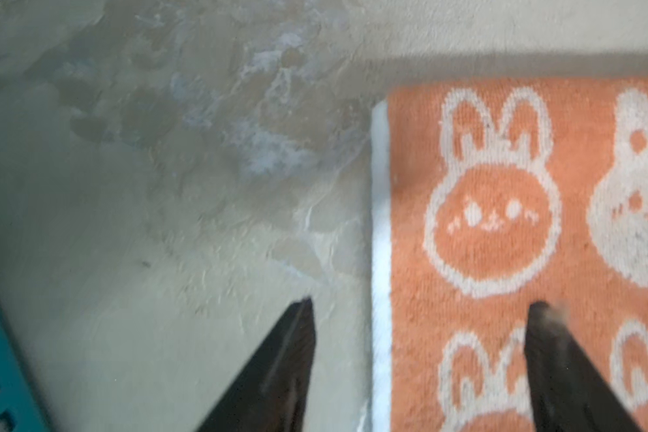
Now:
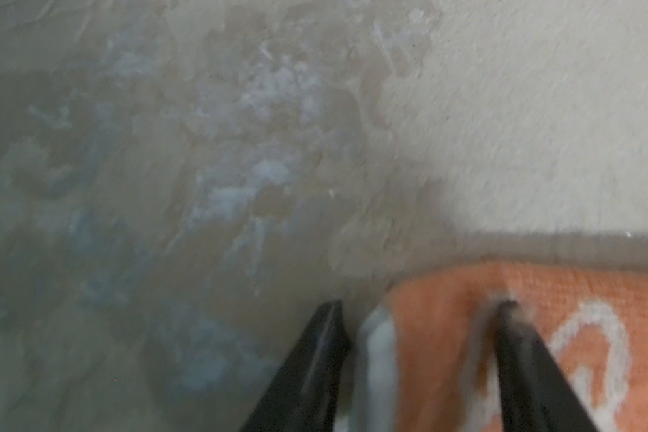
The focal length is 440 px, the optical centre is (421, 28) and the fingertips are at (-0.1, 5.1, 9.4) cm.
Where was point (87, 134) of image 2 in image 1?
[173, 28]
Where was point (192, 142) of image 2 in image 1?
[238, 27]
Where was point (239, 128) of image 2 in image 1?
[266, 15]
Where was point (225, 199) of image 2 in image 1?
[263, 59]
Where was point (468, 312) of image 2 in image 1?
[430, 110]
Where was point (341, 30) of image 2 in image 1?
out of view
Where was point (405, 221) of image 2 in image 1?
[378, 61]
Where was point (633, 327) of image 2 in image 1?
[548, 100]
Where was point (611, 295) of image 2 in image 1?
[530, 83]
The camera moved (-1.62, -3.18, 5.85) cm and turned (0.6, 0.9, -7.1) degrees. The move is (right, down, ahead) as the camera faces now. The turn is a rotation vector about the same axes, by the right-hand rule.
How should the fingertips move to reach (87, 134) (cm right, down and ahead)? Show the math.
Same point in image 1: (173, 28)
Lens distortion: small
Corrected for the turn = (173, 28) rotated by (-0.6, -0.9, 7.1) degrees = (166, 1)
Disparity in y = 1 − 134 = -133 px
Pixels from centre = 1 − 28 = -27 px
Depth = (focal length × move down − pixels from centre × move ahead) ÷ disparity = (440 × (-3.18) − (-27) × 5.85) ÷ (-133) = (-1399.2 − (-157.95)) ÷ (-133) = -1241.25 ÷ (-133) = 9.3 cm
Right of the camera = (x − centre x) × depth ÷ focal length = (87 − 421) × 9.3 ÷ 440 = -7.1 cm
Down from the camera = (y − centre y) × depth ÷ focal length = (134 − 28) × 9.3 ÷ 440 = 2.2 cm
Offset = (right, down, depth) − fingertips = (-7.1, 2.2, 9.3) − (-0.1, 5.1, 9.4) = (-7.0, -2.9, -0.1) cm
If I closed now, would that point be between the fingertips? no
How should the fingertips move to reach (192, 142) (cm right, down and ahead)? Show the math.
Same point in image 1: (238, 27)
Lens distortion: small
Corrected for the turn = (238, 27) rotated by (-0.6, -0.9, 7.1) degrees = (231, 8)
Disparity in y = 8 − 142 = -134 px
Pixels from centre = 8 − 28 = -20 px
Depth = (focal length × move down − pixels from centre × move ahead) ÷ disparity = (440 × (-3.18) − (-20) × 5.85) ÷ (-134) = (-1399.2 − (-117)) ÷ (-134) = -1282.2 ÷ (-134) = 9.6 cm
Right of the camera ≈ -5.0 cm
Down from the camera ≈ 2.3 cm
Offset = (right, down, depth) − fingertips = (-5.0, 2.3, 9.6) − (-0.1, 5.1, 9.4) = (-4.9, -2.8, 0.2) cm
If I closed now, would that point be between the fingertips? no
